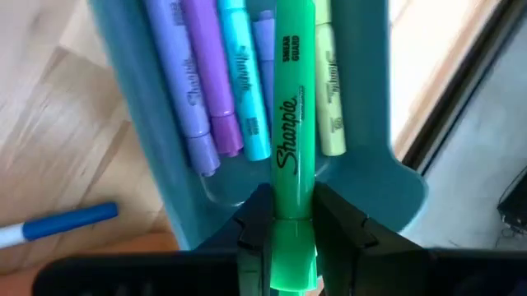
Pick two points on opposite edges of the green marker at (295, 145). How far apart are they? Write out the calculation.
Physical span ~ 1.5 cm
Edges: (272, 145), (314, 145)
Span in the image = 314 - 272 = 42 px
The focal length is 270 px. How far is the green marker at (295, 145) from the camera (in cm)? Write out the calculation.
Depth = focal length * physical span / span in the image = 270 * 1.5 / 42 = 9.6 cm
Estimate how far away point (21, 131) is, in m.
0.142
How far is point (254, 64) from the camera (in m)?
0.162
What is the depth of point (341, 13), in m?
0.173
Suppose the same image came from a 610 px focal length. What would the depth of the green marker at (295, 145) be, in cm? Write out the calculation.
Depth = focal length * physical span / span in the image = 610 * 1.5 / 42 = 21.8 cm
